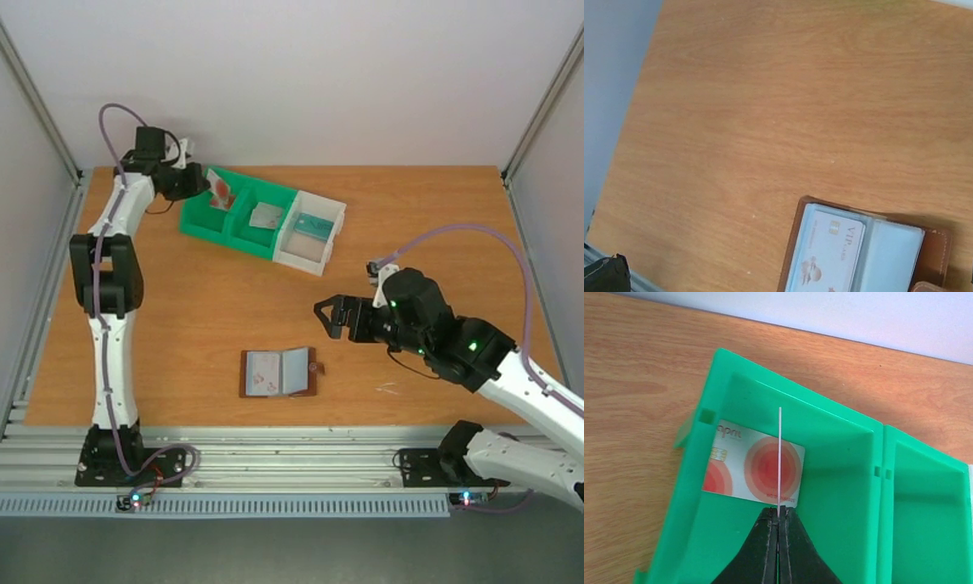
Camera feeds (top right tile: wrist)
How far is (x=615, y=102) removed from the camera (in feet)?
2.434

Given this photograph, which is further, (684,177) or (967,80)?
(684,177)

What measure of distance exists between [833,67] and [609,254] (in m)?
0.454

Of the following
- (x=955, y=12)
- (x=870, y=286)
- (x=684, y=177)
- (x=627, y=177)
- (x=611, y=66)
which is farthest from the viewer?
(x=611, y=66)

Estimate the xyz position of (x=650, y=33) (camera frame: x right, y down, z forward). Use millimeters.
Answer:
(-261, -231, 780)

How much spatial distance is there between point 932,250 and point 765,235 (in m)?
0.187

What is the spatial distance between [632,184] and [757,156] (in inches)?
10.42

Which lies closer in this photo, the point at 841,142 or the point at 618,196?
the point at 841,142

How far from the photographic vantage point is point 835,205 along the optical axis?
0.363m

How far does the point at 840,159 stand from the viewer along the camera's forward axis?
0.374 metres

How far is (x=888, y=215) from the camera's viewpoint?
0.326m

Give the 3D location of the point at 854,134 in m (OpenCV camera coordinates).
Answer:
(0.076, -0.011, 0.371)

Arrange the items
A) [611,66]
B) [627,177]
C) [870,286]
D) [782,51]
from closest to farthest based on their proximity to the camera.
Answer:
[870,286] → [782,51] → [627,177] → [611,66]

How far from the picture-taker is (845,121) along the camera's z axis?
0.382m

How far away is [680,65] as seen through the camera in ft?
2.013

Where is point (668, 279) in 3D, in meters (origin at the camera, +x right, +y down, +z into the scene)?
(-0.143, 0.173, 0.491)

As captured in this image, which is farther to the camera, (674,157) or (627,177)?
(627,177)

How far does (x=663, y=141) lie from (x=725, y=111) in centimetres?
13.4

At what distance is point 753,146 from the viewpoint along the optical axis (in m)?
0.456

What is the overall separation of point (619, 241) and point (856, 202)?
40.9 cm

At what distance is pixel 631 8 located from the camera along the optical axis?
745mm

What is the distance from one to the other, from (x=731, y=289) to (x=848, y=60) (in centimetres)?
28.3

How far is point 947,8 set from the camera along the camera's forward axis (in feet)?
1.121
